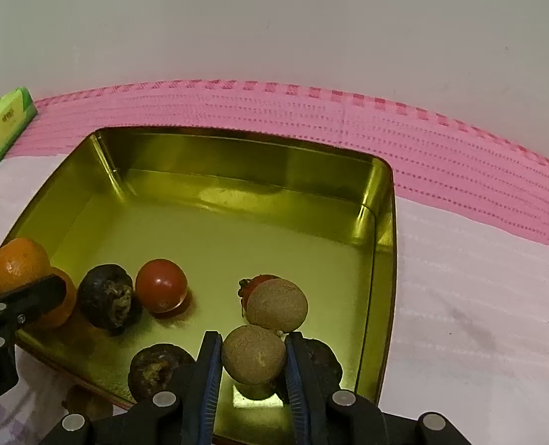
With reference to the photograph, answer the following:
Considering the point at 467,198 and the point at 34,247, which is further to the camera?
the point at 467,198

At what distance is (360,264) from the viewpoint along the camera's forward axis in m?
0.19

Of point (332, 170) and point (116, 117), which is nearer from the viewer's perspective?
point (332, 170)

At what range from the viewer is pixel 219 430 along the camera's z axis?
12.8 centimetres

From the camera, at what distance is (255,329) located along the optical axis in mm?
107

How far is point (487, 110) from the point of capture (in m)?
0.29

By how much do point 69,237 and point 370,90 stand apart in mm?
346

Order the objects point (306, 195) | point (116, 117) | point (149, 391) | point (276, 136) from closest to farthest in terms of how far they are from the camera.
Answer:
1. point (149, 391)
2. point (276, 136)
3. point (306, 195)
4. point (116, 117)

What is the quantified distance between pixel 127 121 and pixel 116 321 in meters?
0.25

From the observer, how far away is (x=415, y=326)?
164 millimetres

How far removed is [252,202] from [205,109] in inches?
6.09

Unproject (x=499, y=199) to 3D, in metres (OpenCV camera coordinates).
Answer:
(0.219, -0.030, 0.236)

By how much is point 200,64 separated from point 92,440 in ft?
1.29

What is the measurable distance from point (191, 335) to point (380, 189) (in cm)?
14.8

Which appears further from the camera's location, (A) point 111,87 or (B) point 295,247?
(A) point 111,87

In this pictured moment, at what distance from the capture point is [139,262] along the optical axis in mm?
192

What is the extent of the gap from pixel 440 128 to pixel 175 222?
0.959 feet

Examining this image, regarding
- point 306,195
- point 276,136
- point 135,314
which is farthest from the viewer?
point 306,195

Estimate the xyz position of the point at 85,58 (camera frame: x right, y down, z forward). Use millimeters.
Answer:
(-274, -262, 347)

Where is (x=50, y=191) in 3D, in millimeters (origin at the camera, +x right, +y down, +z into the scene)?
(-167, -30, 184)

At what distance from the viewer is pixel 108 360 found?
0.15 metres

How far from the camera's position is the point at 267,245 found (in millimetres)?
201

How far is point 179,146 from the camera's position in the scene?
222 millimetres
